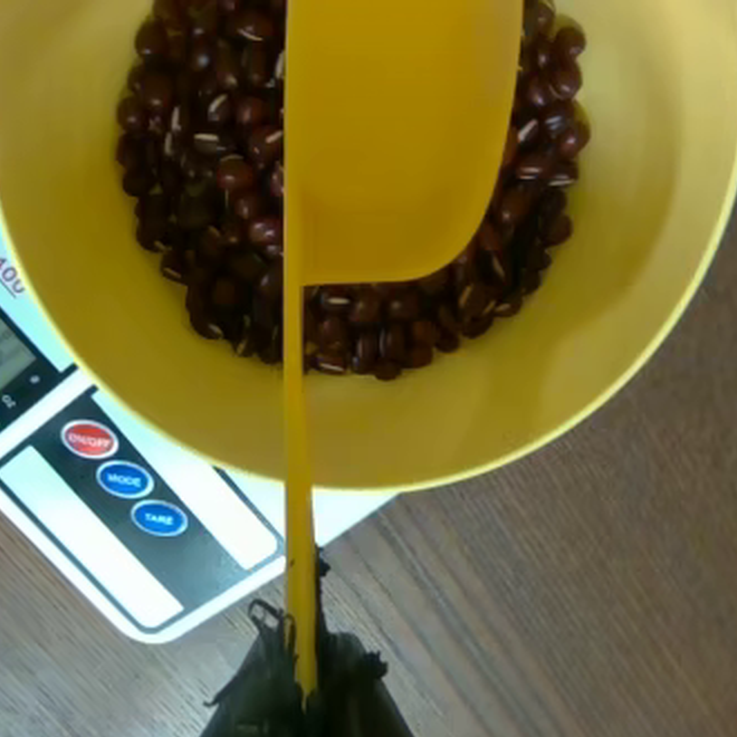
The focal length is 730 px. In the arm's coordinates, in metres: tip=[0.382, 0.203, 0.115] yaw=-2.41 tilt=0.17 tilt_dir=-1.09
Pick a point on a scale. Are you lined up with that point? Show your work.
Scale: pixel (157, 525)
Spot straight below the gripper: (302, 410)
Error right in the image ≈ -0.040 m
Error up in the image ≈ -0.028 m
Image right, in the arm's axes = (cos(yaw), sin(yaw)) = (cos(-2.41), sin(-2.41)) = (-0.744, -0.668)
Image up, in the arm's axes = (-sin(yaw), cos(yaw)) = (0.668, -0.744)
Move = error right × image right + error up × image up = -0.040 × (-0.744, -0.668) + (-0.028) × (0.668, -0.744) = (0.011, 0.048) m
Goal = tip + move = (0.382, 0.203) + (0.011, 0.048) = (0.393, 0.251) m
Distance to move = √(0.011² + 0.048²) = 0.049 m
Lined up (within 0.02 m)? 0.049 ≥ 0.02, so no
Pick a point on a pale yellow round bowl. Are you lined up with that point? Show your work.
Pale yellow round bowl: pixel (420, 432)
Spot straight below the gripper: (302, 410)
Error right in the image ≈ 0.023 m
Error up in the image ≈ 0.015 m (as if seen from straight overhead; perspective puts the point's pixel below the landing spot)
Image right, in the arm's axes = (cos(yaw), sin(yaw)) = (cos(-2.41), sin(-2.41)) = (-0.744, -0.668)
Image up, in the arm's axes = (-sin(yaw), cos(yaw)) = (0.668, -0.744)
Move = error right × image right + error up × image up = 0.023 × (-0.744, -0.668) + 0.015 × (0.668, -0.744) = (-0.007, -0.027) m
Goal = tip + move = (0.382, 0.203) + (-0.007, -0.027) = (0.375, 0.176) m
Distance to move = √((-0.007)² + (-0.027)²) = 0.028 m
Lined up (within 0.02 m)? 0.028 ≥ 0.02, so no
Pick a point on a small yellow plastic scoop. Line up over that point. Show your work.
Small yellow plastic scoop: pixel (400, 81)
Spot straight below the gripper: (302, 410)
Error right in the image ≈ 0.018 m
Error up in the image ≈ 0.081 m
Image right, in the arm's axes = (cos(yaw), sin(yaw)) = (cos(-2.41), sin(-2.41)) = (-0.744, -0.668)
Image up, in the arm's axes = (-sin(yaw), cos(yaw)) = (0.668, -0.744)
Move = error right × image right + error up × image up = 0.018 × (-0.744, -0.668) + 0.081 × (0.668, -0.744) = (0.041, -0.072) m
Goal = tip + move = (0.382, 0.203) + (0.041, -0.072) = (0.423, 0.131) m
Distance to move = √(0.041² + (-0.072)²) = 0.083 m
Already lined up (within 0.02 m)? 0.083 ≥ 0.02, so no
